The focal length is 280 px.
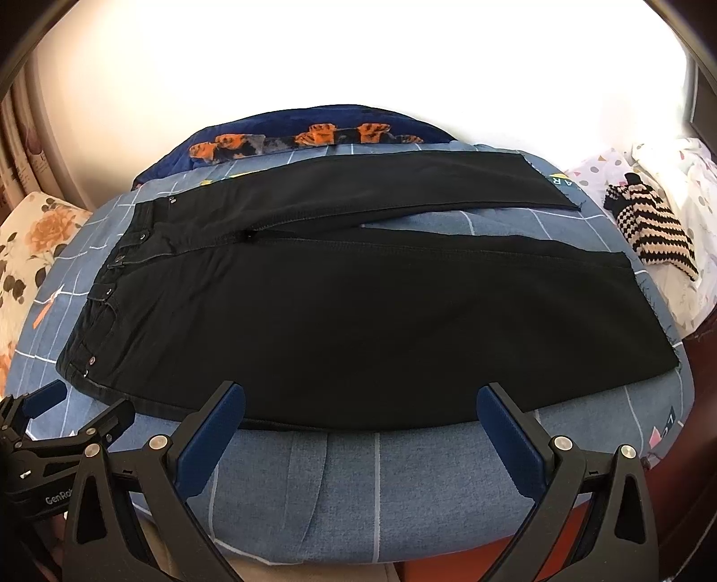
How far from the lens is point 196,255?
274mm

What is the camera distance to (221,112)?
52.0 cm

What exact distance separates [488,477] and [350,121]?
1.849ft

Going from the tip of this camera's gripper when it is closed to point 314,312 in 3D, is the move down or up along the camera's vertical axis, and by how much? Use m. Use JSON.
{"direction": "up", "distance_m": 0.029}

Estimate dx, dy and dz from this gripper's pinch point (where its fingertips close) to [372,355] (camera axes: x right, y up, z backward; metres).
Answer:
(0.008, -0.003, -0.076)

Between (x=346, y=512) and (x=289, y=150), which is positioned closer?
(x=346, y=512)

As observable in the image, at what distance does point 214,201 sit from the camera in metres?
0.36

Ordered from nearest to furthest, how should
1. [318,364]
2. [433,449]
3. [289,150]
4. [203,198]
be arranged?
[433,449] → [318,364] → [203,198] → [289,150]

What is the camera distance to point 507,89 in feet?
1.51

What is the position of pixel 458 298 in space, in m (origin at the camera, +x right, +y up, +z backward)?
(0.087, 0.005, -0.233)

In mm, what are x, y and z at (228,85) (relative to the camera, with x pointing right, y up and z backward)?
(-323, 540, -465)

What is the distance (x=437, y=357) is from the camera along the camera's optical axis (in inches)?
7.89

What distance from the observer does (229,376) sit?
0.644 ft

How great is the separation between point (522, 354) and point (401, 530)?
16.1 cm

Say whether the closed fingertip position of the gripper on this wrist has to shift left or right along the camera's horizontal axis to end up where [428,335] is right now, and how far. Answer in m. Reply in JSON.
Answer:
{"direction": "right", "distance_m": 0.053}

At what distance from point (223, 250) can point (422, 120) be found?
56.9 cm

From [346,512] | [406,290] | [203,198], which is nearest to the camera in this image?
[346,512]

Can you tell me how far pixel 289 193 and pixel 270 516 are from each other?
365 millimetres

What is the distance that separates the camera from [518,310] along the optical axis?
222 millimetres

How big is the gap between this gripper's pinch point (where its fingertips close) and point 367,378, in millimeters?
67

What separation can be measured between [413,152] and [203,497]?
53.5 centimetres

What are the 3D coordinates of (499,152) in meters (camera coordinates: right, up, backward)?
(0.284, 0.306, -0.446)

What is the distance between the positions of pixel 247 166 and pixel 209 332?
373 mm

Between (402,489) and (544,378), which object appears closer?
(402,489)

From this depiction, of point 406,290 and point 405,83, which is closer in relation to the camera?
point 406,290

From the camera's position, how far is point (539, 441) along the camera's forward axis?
63 mm

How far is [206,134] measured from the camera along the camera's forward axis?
43.6 cm
